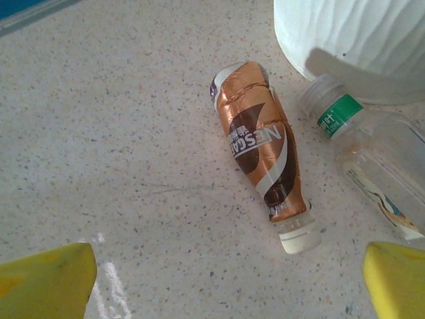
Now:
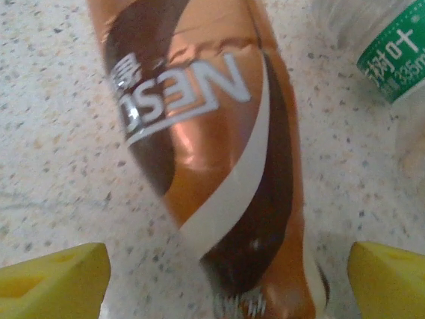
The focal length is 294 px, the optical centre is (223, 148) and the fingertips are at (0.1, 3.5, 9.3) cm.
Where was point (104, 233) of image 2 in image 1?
[212, 199]
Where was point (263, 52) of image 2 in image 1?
[283, 123]
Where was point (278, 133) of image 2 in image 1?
[290, 149]
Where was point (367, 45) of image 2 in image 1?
[319, 117]
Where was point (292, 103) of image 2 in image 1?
[294, 139]
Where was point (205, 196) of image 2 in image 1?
[267, 170]
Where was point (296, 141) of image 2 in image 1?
[295, 152]
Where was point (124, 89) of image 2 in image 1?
[240, 136]
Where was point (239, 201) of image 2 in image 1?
[278, 171]
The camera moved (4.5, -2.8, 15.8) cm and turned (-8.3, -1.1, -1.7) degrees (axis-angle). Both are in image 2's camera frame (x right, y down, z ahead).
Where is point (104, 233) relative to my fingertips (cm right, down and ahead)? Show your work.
Match in image 1: (212, 199)
Lens distortion: small
Without the rotation = (212, 199) rotated by (8.3, 1.1, 1.7) degrees = (217, 156)
Shift in x = 217 − 104 = 113 px
Pixels from centre = 217 − 223 = -6 px
Depth = (focal length × move right − pixels from centre × move ahead) / shift = (294 × 4.5 − (-6) × 15.8) / 113 = (1323 − (-94.8)) / 113 = 1417.8 / 113 = 12.5 cm
Right of the camera = (x − centre x) × depth / focal length = (104 − 223) × 12.5 / 294 = -5.1 cm
Down from the camera = (y − centre y) × depth / focal length = (233 − 148) × 12.5 / 294 = 3.6 cm
Offset = (right, down, depth) − fingertips = (-5.1, 3.6, 12.5) − (0.1, 3.5, 9.3) = (-5.2, 0.1, 3.2) cm
Is that point where the fingertips would close? no
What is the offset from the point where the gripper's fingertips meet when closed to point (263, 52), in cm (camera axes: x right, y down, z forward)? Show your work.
Match in image 1: (283, 123)
Lens distortion: small
Without the rotation = (283, 123) rotated by (8.3, 1.1, 1.7) degrees = (292, 81)
Shift in x = 292 − 263 = 29 px
Pixels from centre = 292 − 223 = 69 px
Depth = (focal length × move right − pixels from centre × move ahead) / shift = (294 × 4.5 − 69 × 15.8) / 29 = (1323 − 1090.2) / 29 = 232.8 / 29 = 8.0 cm
Right of the camera = (x − centre x) × depth / focal length = (263 − 223) × 8.0 / 294 = 1.1 cm
Down from the camera = (y − centre y) × depth / focal length = (52 − 148) × 8.0 / 294 = -2.6 cm
Offset = (right, down, depth) − fingertips = (1.1, -2.6, 8.0) − (0.1, 3.5, 9.3) = (1.0, -6.1, -1.3) cm
Is that point where the fingertips would close? no
